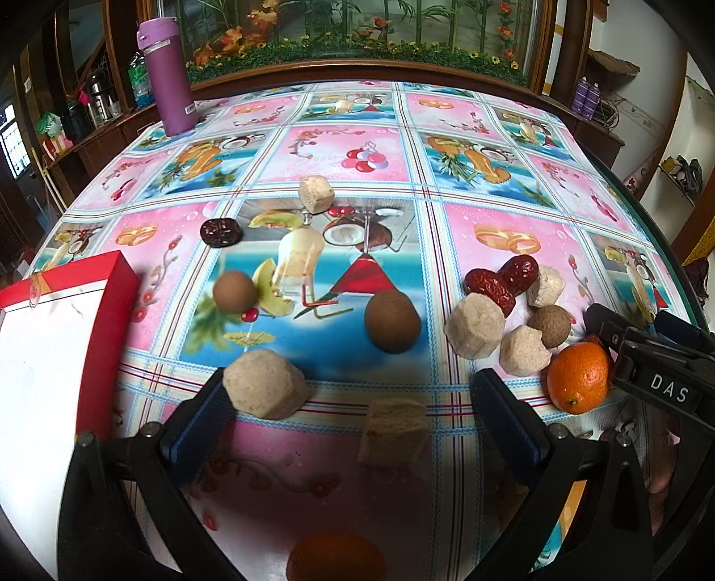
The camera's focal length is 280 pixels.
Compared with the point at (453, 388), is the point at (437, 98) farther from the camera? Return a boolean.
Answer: True
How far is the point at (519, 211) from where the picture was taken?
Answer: Somewhere near 18.4 centimetres.
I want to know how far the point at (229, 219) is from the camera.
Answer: It's roughly 15.4 centimetres from the lens.
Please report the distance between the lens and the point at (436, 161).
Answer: It's about 22.1 centimetres away.
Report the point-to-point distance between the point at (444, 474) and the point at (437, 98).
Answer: About 46.1 centimetres apart.
